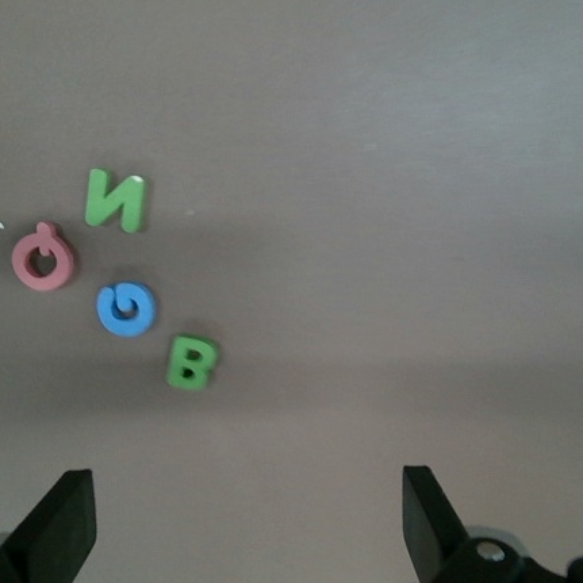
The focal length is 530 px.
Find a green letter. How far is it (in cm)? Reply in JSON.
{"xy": [127, 196], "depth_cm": 28.3}
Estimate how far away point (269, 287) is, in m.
0.301
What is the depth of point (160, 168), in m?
0.287
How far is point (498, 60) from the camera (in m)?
0.275
